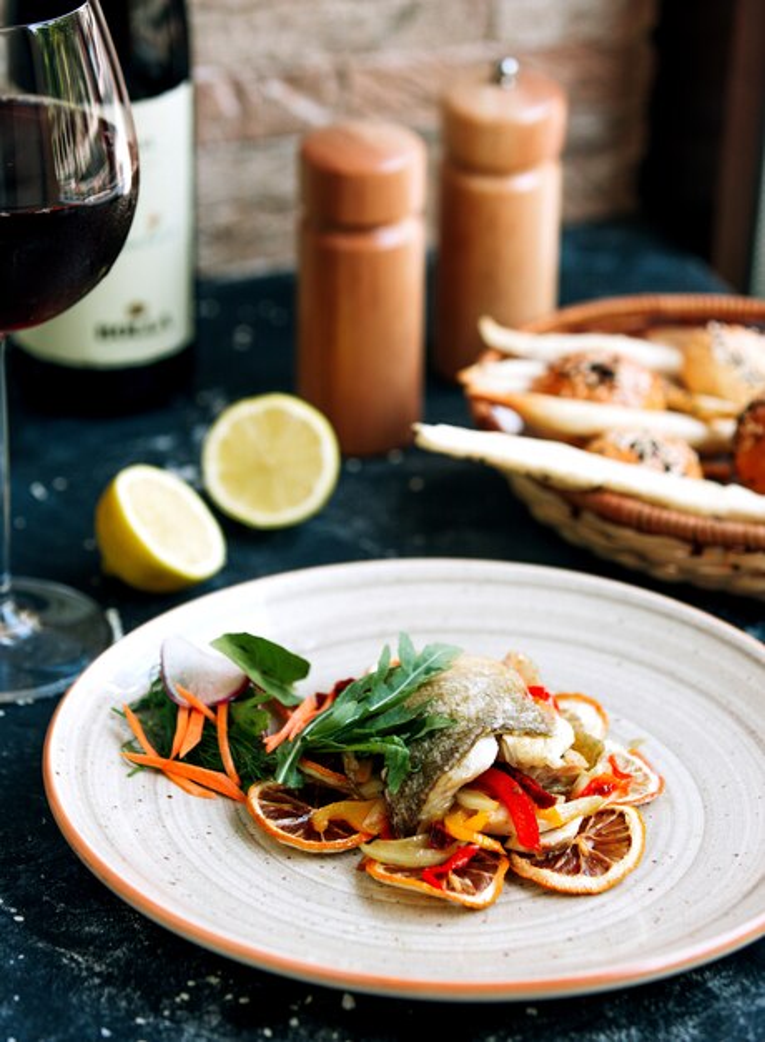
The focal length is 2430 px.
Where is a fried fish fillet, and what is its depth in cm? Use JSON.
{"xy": [466, 739], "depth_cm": 82.2}
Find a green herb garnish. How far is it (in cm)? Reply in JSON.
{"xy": [375, 714], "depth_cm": 84.6}
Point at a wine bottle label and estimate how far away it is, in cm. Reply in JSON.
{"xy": [145, 257], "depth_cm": 113.2}
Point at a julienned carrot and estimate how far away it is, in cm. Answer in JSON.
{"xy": [190, 773], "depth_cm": 86.1}
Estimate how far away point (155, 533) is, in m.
1.02
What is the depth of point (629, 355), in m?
1.13
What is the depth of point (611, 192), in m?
1.52
